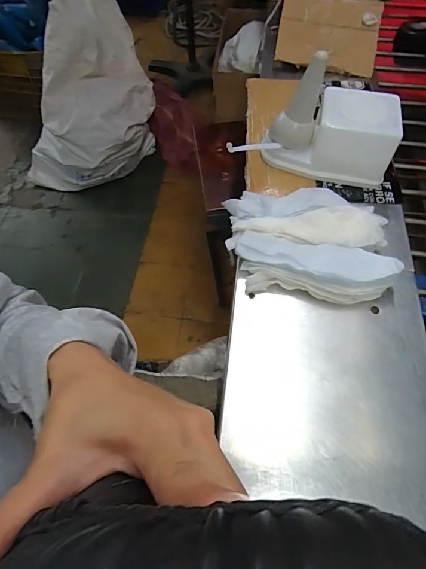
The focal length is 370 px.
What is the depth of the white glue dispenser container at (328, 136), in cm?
54.7
